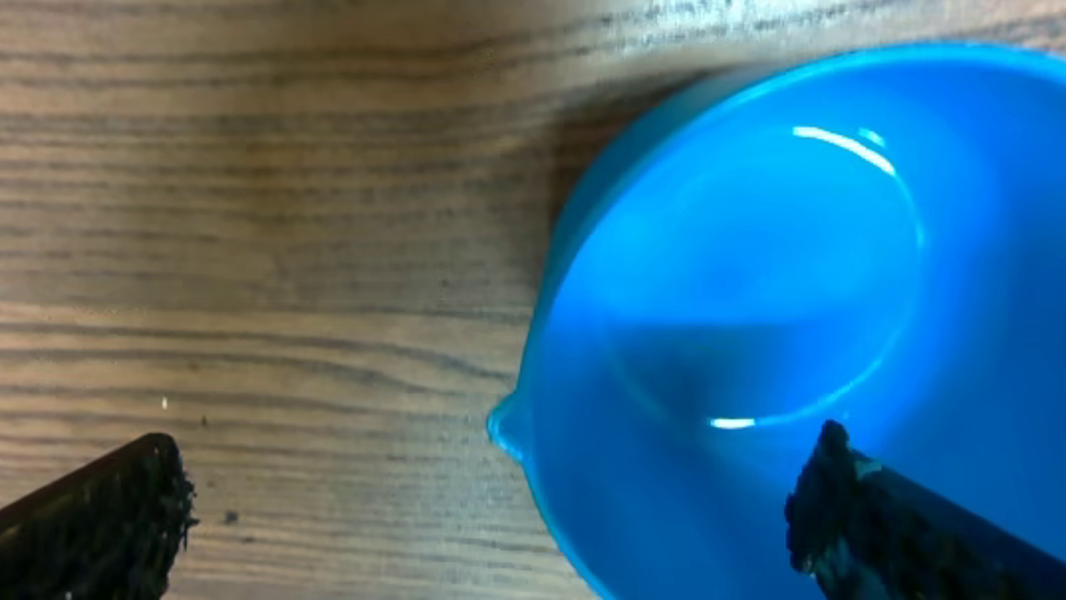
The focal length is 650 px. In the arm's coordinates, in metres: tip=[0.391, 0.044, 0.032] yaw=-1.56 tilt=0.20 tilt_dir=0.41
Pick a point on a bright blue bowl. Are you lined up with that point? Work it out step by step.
Bright blue bowl: at (842, 253)
Spot straight below the gripper: (513, 359)
Offset right in the image ≈ 0.059 m
Offset up in the image ≈ 0.026 m
Image right, in the arm's axes = (cos(yaw), sin(yaw)) = (cos(-1.56), sin(-1.56)) = (0.011, -1.000)
Image up, in the arm's axes = (-sin(yaw), cos(yaw)) = (1.000, 0.011)
Move = offset right * image right + offset up * image up = 0.059 * (0.011, -1.000) + 0.026 * (1.000, 0.011) = (0.027, -0.059) m
New position = tip + move = (0.391, 0.044) + (0.027, -0.059) = (0.418, -0.015) m
Distance to move = sqrt(0.027^2 + (-0.059)^2) = 0.065 m
Lined up (within 0.02 m)? 0.065 >= 0.02, so no
